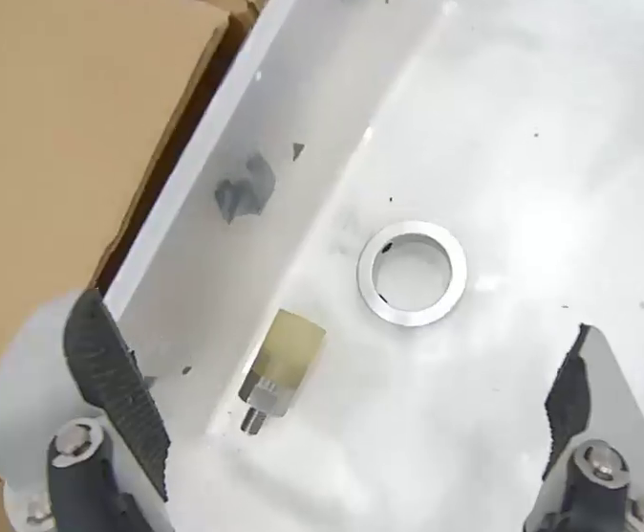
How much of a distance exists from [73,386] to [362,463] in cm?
15.1

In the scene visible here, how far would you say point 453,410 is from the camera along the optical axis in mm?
200

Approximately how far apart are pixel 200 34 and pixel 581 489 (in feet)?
0.71

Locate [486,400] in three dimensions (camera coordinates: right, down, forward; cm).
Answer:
(7.4, 6.0, 19.7)

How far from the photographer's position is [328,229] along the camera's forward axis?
23.5 cm

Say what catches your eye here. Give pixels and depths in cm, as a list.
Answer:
- white tray [284, 79]: 17.6 cm

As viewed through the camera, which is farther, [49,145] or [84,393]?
[49,145]

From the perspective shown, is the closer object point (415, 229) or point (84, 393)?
point (84, 393)

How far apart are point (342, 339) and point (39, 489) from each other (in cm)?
15.2

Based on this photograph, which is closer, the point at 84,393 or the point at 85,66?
the point at 84,393

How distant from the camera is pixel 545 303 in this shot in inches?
7.90

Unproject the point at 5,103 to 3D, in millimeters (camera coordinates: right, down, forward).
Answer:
(-160, -82, 237)

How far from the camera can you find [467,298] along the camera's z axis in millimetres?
210

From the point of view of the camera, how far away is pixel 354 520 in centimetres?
19.9

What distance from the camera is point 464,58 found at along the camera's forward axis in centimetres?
23.8

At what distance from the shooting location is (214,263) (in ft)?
0.61

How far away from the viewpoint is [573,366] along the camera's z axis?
102 mm

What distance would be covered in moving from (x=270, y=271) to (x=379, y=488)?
0.11 m
